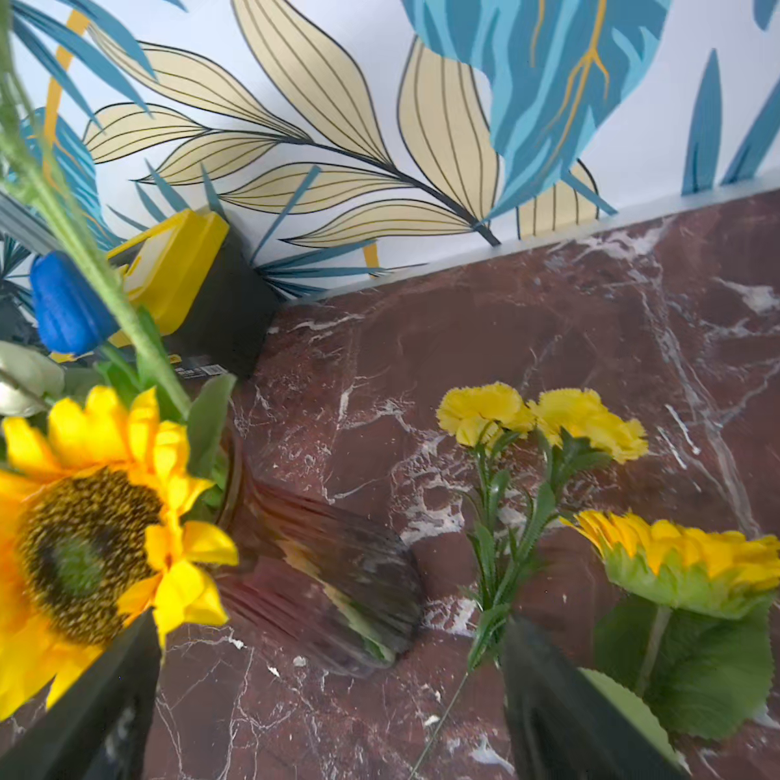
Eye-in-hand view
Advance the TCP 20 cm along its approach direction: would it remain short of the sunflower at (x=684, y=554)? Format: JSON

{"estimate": false}

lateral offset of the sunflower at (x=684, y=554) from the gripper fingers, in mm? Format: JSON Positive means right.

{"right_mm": 175}

